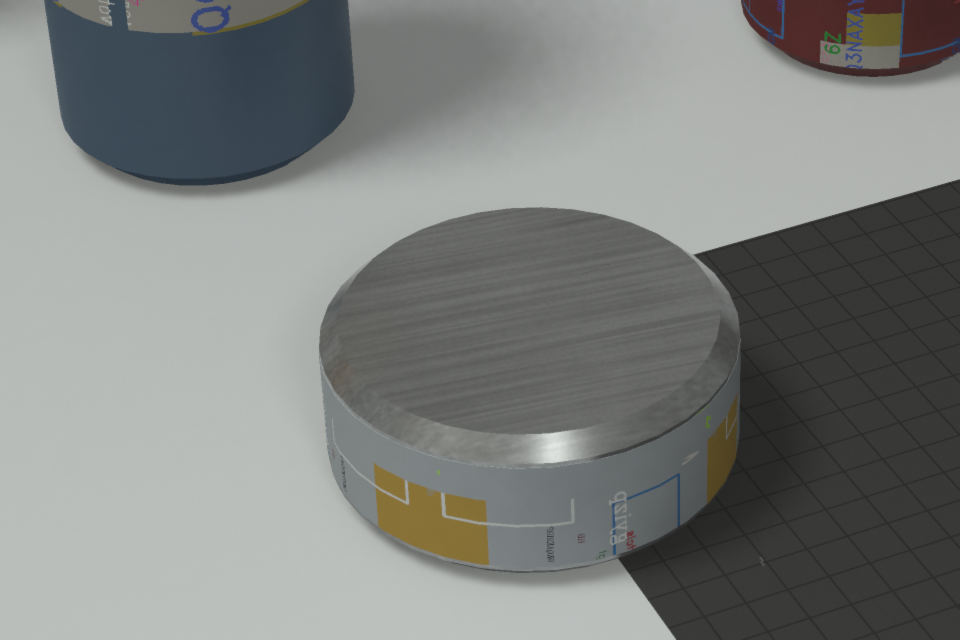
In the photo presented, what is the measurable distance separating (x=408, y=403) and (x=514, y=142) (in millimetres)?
152

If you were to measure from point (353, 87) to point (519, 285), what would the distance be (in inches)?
5.17

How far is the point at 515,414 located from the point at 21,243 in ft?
0.544

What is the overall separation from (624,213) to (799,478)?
10.3 cm

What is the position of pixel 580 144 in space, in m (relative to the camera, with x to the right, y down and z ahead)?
(0.024, -0.042, 0.713)

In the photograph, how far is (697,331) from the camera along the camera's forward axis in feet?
1.942

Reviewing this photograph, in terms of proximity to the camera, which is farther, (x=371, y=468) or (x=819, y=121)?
(x=819, y=121)

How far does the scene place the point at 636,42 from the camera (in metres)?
0.750

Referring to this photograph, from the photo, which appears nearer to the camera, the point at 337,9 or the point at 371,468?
the point at 371,468

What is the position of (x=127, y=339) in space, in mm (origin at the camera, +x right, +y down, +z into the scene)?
(-78, 4, 657)

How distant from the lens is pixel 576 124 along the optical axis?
28.36 inches

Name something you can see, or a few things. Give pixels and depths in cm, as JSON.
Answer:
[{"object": "can", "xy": [531, 389], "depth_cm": 57.9}]

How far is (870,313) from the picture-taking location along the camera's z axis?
65.3 cm

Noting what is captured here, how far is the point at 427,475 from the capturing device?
57.5cm

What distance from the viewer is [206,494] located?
24.12 inches

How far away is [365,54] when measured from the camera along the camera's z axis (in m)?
0.750

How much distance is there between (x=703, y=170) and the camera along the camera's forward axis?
0.702 metres

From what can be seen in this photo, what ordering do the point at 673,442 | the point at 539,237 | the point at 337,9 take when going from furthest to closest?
1. the point at 337,9
2. the point at 539,237
3. the point at 673,442
